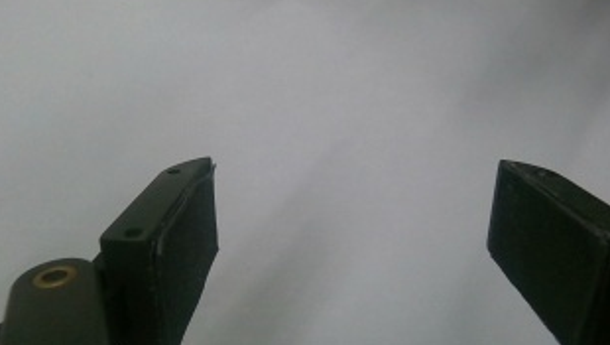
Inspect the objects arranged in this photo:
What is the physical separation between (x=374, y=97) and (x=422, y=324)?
0.11 m

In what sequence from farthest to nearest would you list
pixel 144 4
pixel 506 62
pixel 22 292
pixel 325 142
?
1. pixel 506 62
2. pixel 144 4
3. pixel 325 142
4. pixel 22 292

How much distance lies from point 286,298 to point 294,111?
8.5 cm

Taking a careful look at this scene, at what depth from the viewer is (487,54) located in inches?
9.23

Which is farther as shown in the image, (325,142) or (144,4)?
(144,4)

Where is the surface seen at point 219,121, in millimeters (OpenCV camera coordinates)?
(-37, -22, 187)

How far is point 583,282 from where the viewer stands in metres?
0.07

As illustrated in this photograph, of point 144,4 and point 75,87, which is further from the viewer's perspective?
point 144,4

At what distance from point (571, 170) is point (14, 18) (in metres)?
0.27

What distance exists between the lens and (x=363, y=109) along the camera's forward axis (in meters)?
0.20

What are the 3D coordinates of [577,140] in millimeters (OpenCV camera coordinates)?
(139, -16, 214)

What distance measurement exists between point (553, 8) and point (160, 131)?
0.25m

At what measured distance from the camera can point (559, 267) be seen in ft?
0.25

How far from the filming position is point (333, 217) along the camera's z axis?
6.79 inches

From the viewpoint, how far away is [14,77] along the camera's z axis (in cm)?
18.2

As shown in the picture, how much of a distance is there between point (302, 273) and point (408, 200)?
2.24 inches

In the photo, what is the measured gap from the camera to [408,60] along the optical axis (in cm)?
22.3

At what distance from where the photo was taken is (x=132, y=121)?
18.0cm

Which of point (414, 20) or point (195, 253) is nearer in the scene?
point (195, 253)

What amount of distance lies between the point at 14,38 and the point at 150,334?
0.589 feet

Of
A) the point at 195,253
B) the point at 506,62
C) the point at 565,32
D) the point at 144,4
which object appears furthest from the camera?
the point at 565,32

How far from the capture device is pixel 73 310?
6.1 centimetres

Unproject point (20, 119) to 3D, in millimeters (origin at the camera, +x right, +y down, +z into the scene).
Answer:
(-114, -21, 173)
